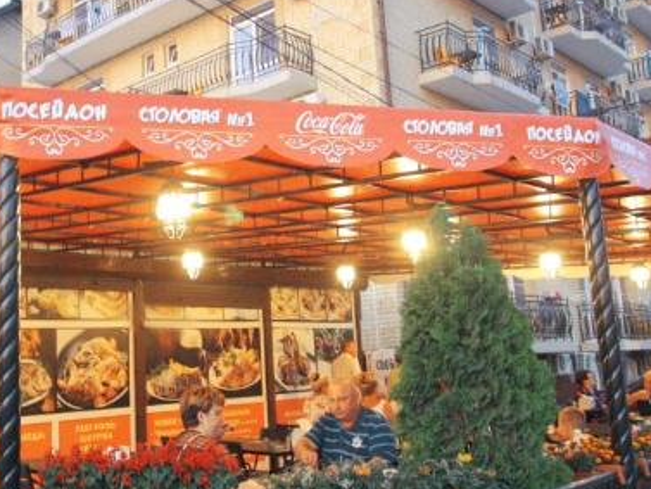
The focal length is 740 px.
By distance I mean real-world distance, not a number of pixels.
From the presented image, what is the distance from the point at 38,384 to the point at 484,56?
1344cm

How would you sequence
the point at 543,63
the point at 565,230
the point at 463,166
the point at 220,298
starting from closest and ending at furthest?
the point at 463,166 → the point at 565,230 → the point at 220,298 → the point at 543,63

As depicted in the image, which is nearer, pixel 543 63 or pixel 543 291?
pixel 543 63

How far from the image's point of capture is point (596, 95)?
26261 millimetres

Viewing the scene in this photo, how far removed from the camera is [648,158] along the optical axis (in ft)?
19.1

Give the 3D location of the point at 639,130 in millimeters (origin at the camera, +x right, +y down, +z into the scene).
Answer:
(11540, -4293, 28722)

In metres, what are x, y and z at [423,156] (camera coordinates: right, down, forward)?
(0.60, -0.56, 4.75)

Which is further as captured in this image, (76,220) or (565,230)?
(565,230)

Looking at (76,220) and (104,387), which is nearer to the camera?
(76,220)

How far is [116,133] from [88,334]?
277 inches

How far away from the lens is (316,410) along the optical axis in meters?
8.07

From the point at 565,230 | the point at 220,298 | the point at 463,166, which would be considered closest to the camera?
the point at 463,166

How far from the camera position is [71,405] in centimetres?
1015

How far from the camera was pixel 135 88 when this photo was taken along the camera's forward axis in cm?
2073

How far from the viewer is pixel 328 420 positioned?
5610 mm

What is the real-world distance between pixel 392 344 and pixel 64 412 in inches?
482

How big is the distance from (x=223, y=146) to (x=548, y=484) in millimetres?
2613

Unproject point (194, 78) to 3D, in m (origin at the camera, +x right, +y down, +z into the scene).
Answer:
(-3.44, -4.29, 18.61)

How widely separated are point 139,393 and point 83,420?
100cm

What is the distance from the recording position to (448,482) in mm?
3751

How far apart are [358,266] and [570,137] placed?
30.5ft

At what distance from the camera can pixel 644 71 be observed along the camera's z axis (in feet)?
99.2

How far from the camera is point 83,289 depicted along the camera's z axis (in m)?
10.5
